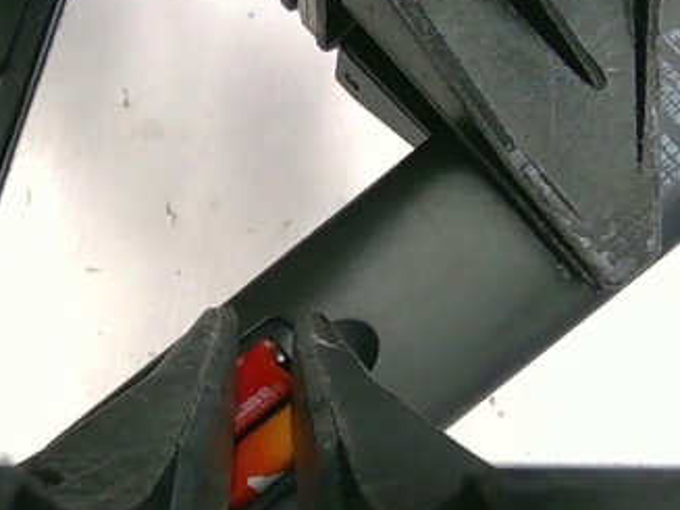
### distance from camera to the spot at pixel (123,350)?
Roughly 30.7 cm.

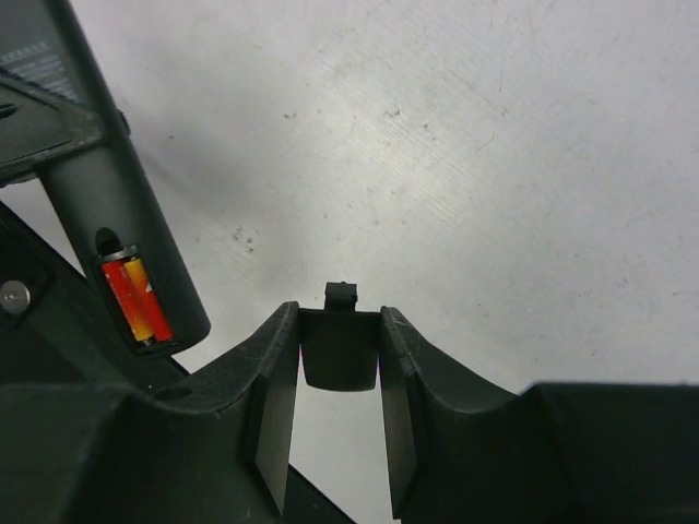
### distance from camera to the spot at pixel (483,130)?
Roughly 31.3 cm.

